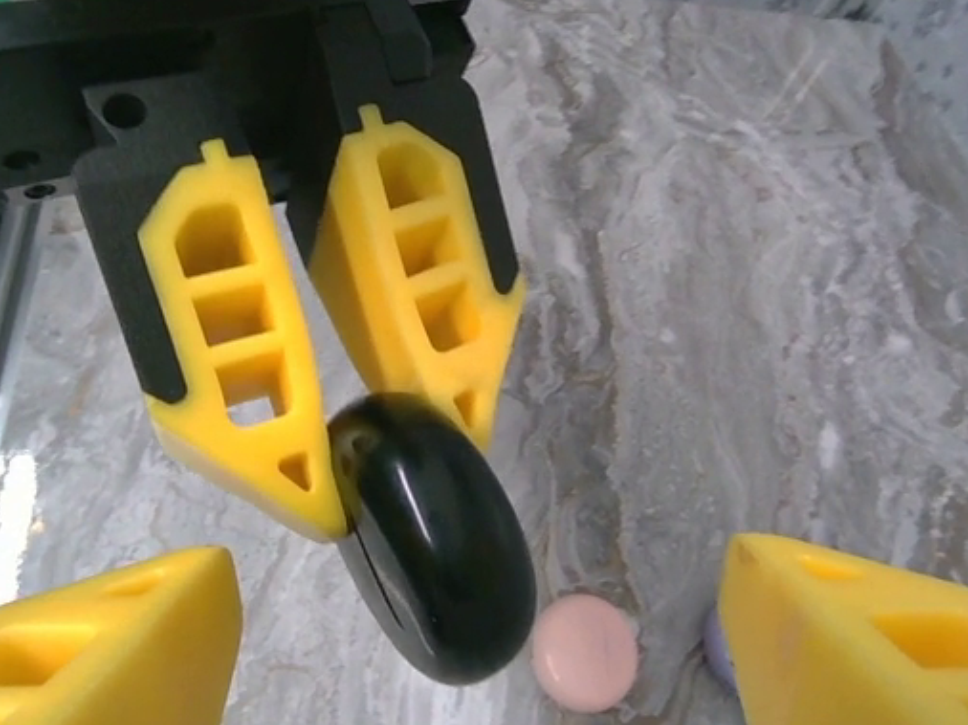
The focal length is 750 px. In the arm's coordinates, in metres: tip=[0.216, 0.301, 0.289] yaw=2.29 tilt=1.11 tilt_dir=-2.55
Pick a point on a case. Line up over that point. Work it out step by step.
Case: pixel (440, 542)
Spot straight below the gripper: (463, 595)
Error right in the picture ≈ -0.004 m
Error up in the picture ≈ 0.006 m
Picture right, in the arm's axes = (cos(yaw), sin(yaw)) = (cos(2.29), sin(2.29)) = (-0.659, 0.752)
Picture up, in the arm's axes = (-sin(yaw), cos(yaw)) = (-0.752, -0.659)
Move = error right · picture right + error up · picture up = -0.004 · (-0.659, 0.752) + 0.006 · (-0.752, -0.659) = (-0.002, -0.007) m
Goal = tip + move = (0.216, 0.301) + (-0.002, -0.007) = (0.214, 0.294) m
Length of the move = √((-0.002)² + (-0.007)²) = 0.007 m
Lined up before the move (within 0.02 m)? 0.007 < 0.02, so yes
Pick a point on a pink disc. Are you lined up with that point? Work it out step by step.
Pink disc: pixel (584, 653)
Spot straight below the gripper: (463, 595)
Error right in the picture ≈ 0.109 m
Error up in the picture ≈ 0.040 m (measured parallel to the ground, though from here the point appears below the landing spot)
Picture right, in the arm's axes = (cos(yaw), sin(yaw)) = (cos(2.29), sin(2.29)) = (-0.659, 0.752)
Picture up, in the arm's axes = (-sin(yaw), cos(yaw)) = (-0.752, -0.659)
Move = error right · picture right + error up · picture up = 0.109 · (-0.659, 0.752) + 0.040 · (-0.752, -0.659) = (-0.102, 0.056) m
Goal = tip + move = (0.216, 0.301) + (-0.102, 0.056) = (0.114, 0.357) m
Length of the move = √((-0.102)² + 0.056²) = 0.116 m
Lined up (within 0.02 m)? 0.116 ≥ 0.02, so no
